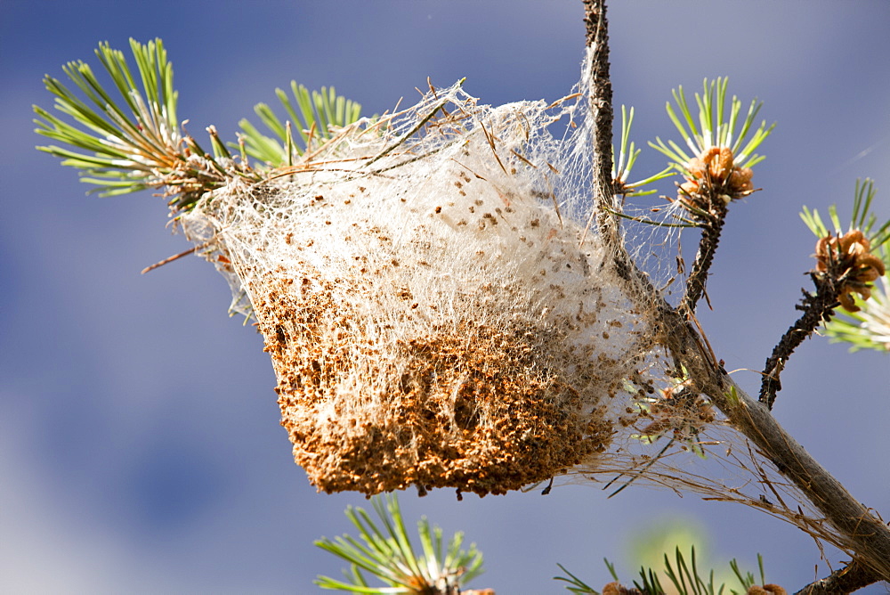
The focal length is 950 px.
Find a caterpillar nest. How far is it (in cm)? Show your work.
Location: (434, 298)
Opposite edges: (231, 184), (619, 430)
Size in the image = sqrt((619 - 231)^2 + (430 - 184)^2) = 459 px
Actual size: about 18.3 cm
Distance from the camera = focal length * actual size / size in the image = 950 * 18.3 / 459 = 37.9 cm
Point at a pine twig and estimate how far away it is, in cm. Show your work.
Location: (798, 334)
Opposite edges: (759, 398), (829, 281)
Size in the image = sqrt((829 - 759)^2 + (398 - 281)^2) = 136 px
Actual size: about 5.6 cm
Distance from the camera = focal length * actual size / size in the image = 950 * 5.6 / 136 = 39.1 cm
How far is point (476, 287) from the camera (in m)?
0.370
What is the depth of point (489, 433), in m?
0.343
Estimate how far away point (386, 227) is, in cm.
38.5
